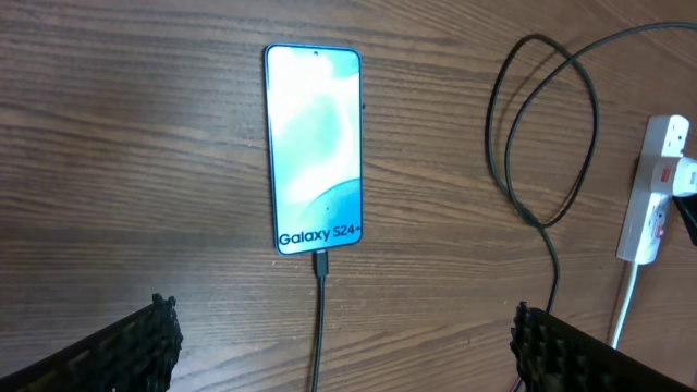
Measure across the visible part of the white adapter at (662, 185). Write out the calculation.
True size ≈ 20.6 cm
Opposite edges: (644, 264), (679, 116)
Size in the image = √((679 − 644)² + (264 − 116)²) = 152 px
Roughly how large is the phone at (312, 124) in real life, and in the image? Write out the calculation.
True size ≈ 15.7 cm
Opposite edges: (312, 45), (314, 249)
Size in the image = √((314 − 312)² + (249 − 45)²) = 204 px
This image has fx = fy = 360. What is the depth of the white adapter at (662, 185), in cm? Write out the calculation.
Depth = focal length × true size / size in the image = 360 × 20.6 / 152 = 48.8 cm
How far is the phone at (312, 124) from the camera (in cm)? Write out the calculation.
Depth = focal length × true size / size in the image = 360 × 15.7 / 204 = 27.7 cm
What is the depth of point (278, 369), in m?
0.30
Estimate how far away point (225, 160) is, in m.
0.26
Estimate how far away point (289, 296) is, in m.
0.30
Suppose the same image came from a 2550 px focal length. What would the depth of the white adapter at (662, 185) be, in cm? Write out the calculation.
Depth = focal length × true size / size in the image = 2550 × 20.6 / 152 = 345.6 cm
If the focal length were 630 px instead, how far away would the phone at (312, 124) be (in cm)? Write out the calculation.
Depth = focal length × true size / size in the image = 630 × 15.7 / 204 = 48.5 cm
